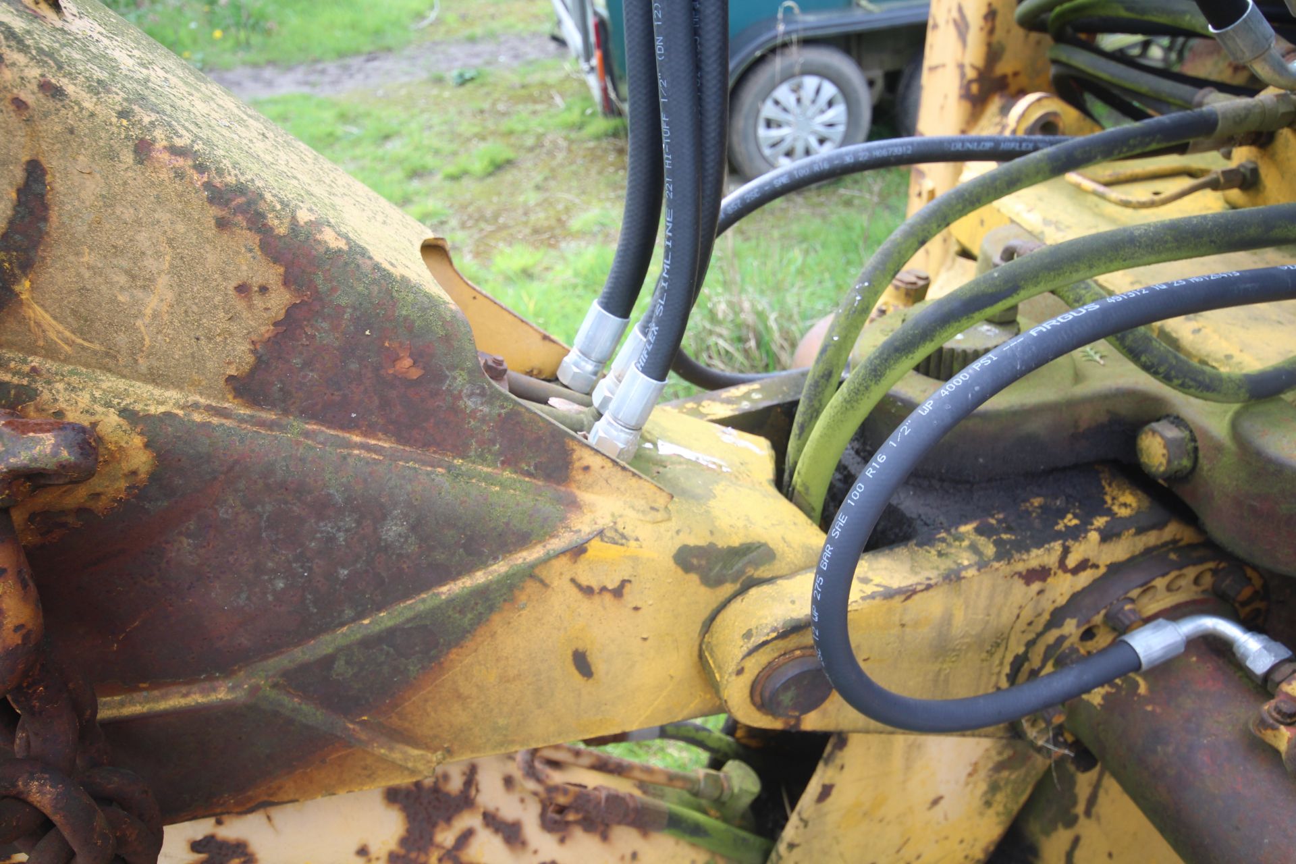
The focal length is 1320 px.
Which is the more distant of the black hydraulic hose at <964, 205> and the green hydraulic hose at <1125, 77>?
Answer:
The green hydraulic hose is further.
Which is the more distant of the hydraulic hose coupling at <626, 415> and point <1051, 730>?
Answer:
Point <1051, 730> is further.
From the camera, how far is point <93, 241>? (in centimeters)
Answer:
About 63 cm from the camera.
